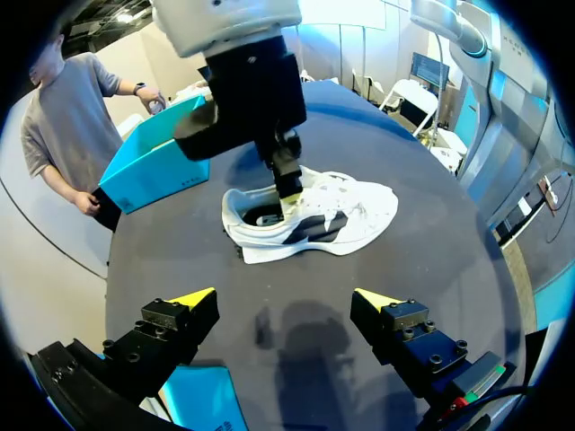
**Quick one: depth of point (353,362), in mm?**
From the lens, point (353,362) is about 202mm away.

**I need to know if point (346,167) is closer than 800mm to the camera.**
yes

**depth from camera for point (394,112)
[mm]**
The range from the camera to point (394,112) is 2090mm.

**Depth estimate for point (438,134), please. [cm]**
The estimated depth of point (438,134) from the camera is 154.7cm.

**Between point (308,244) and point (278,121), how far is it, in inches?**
The direct distance between point (278,121) and point (308,244) works out to 8.2in.

